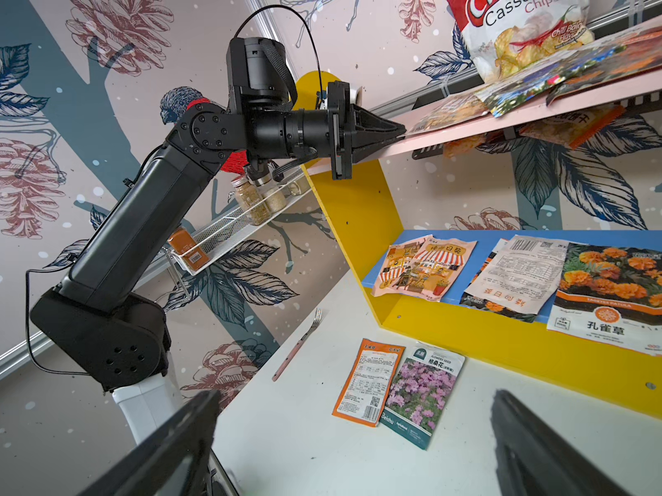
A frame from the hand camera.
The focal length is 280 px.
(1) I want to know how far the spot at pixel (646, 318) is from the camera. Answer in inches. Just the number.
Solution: 11.7
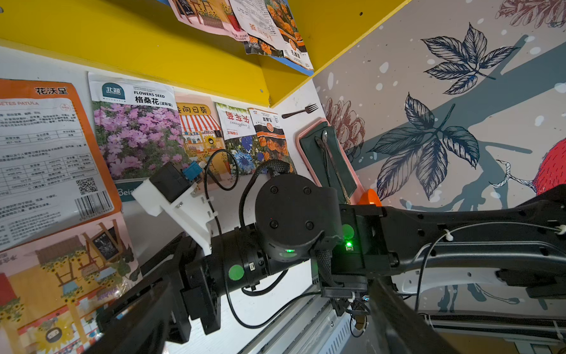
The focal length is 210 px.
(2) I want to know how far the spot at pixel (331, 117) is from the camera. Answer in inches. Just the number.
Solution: 35.9
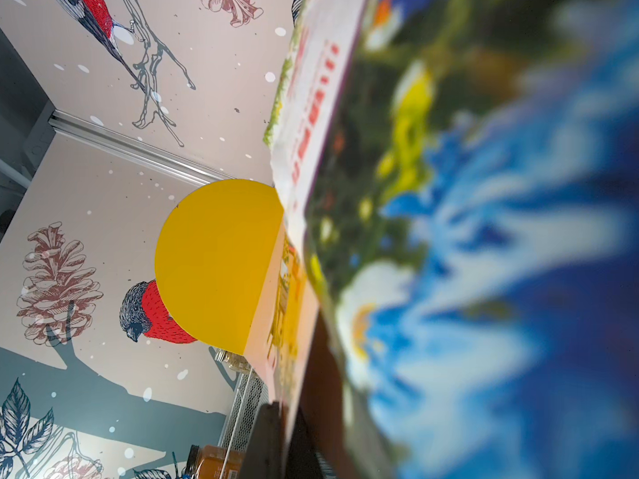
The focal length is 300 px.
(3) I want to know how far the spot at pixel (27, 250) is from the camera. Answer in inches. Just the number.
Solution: 22.0
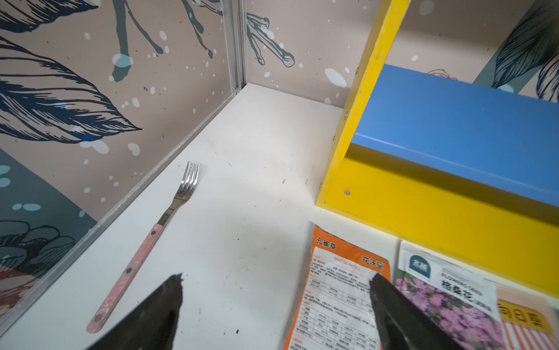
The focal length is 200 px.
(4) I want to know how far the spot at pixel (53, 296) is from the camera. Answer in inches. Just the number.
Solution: 8.7
